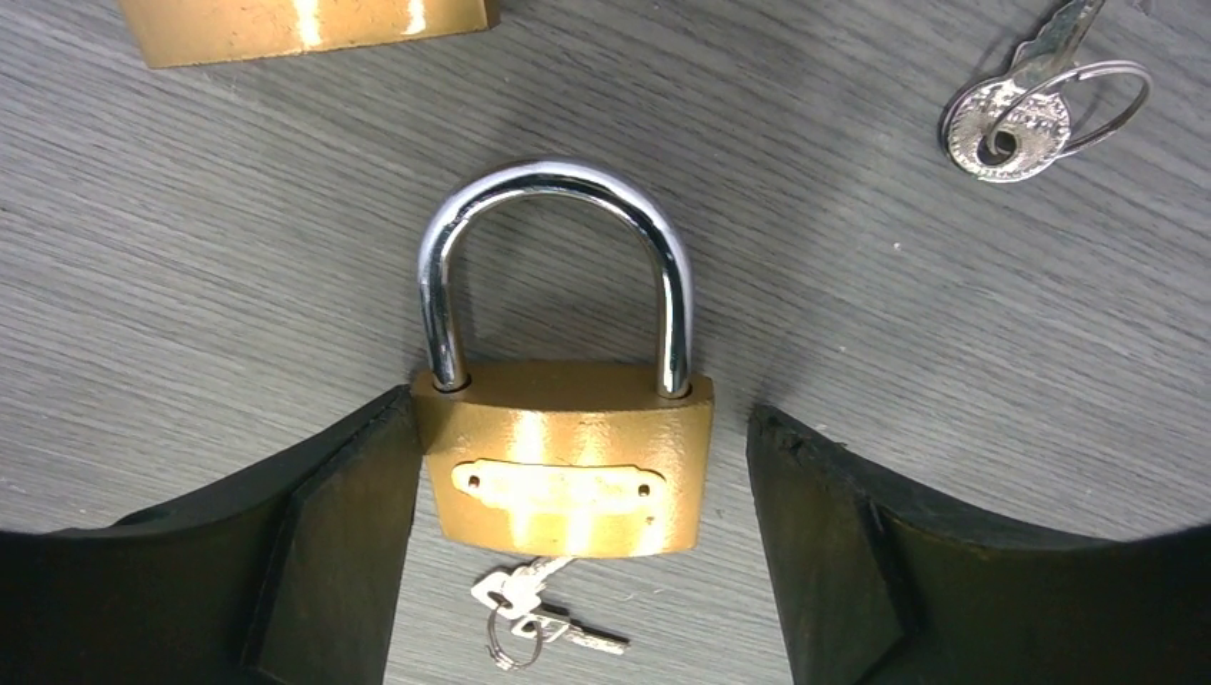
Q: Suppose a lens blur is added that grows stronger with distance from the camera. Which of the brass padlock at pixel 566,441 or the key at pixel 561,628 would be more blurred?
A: the key
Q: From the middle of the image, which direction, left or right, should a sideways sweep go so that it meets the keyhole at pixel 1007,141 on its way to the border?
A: right
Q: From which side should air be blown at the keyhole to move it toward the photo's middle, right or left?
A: right
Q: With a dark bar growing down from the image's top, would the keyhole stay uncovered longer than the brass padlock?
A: no
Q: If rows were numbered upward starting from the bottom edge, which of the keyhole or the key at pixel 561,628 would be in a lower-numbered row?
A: the key
